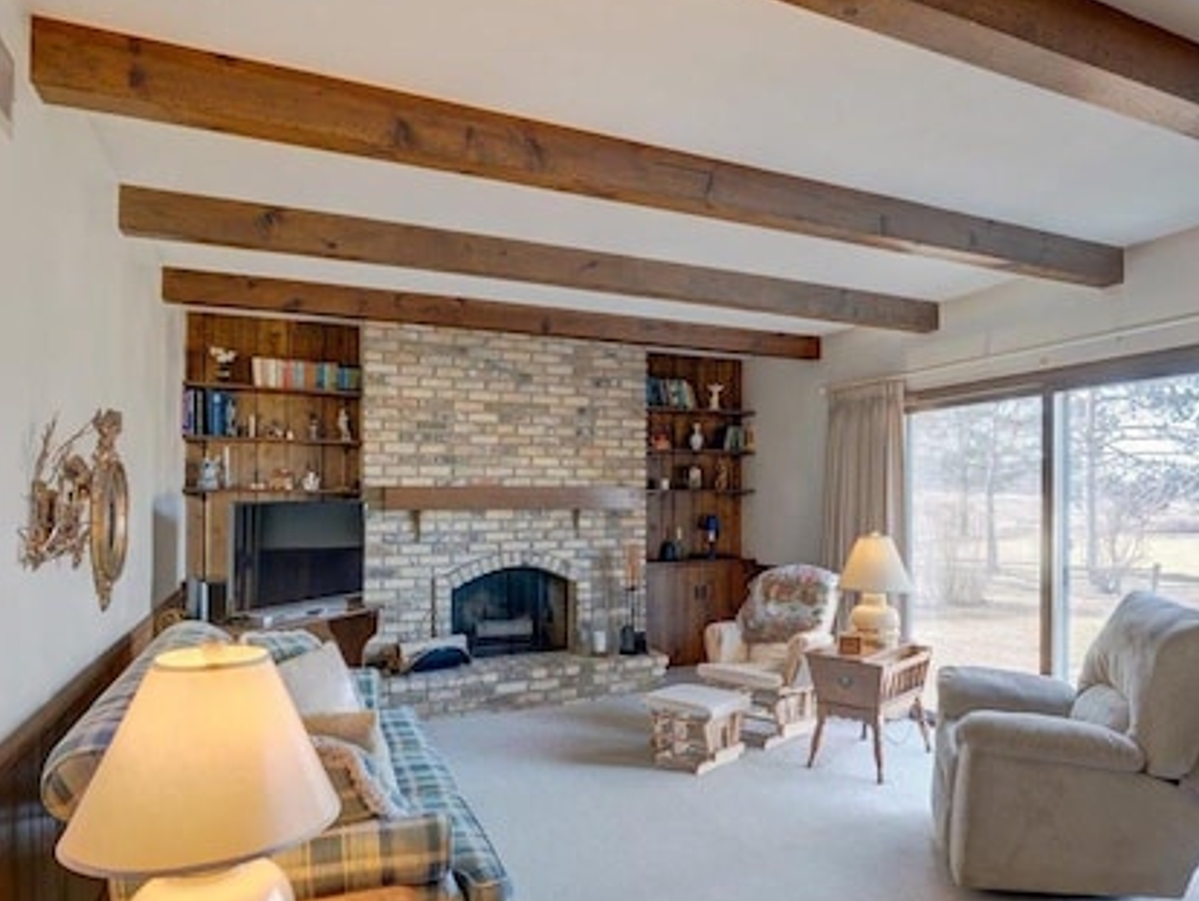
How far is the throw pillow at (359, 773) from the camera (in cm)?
214.1
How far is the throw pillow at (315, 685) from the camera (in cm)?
288.1
